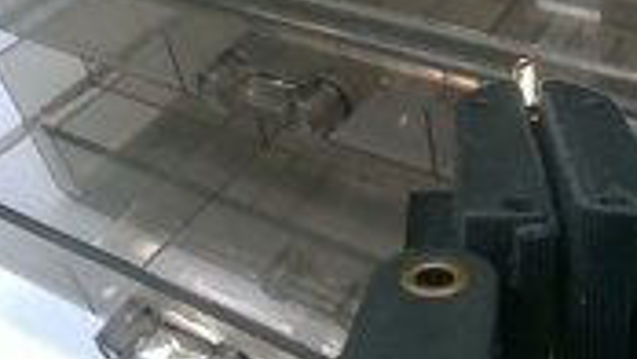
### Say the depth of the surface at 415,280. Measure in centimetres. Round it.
7 cm

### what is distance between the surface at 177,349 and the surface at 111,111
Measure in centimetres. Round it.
9 cm

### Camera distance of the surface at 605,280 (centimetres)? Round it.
7 cm

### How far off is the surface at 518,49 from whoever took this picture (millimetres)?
137 mm

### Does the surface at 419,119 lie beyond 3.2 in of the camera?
Yep

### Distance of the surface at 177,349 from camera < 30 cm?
Yep

